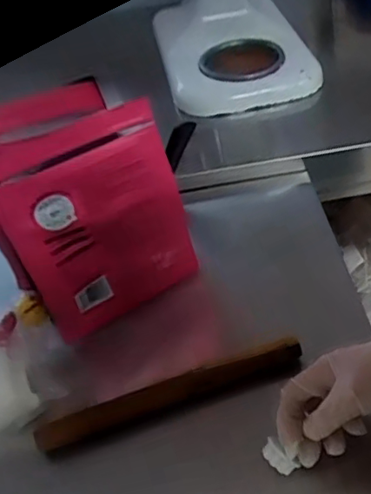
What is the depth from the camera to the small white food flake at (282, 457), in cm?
43.0
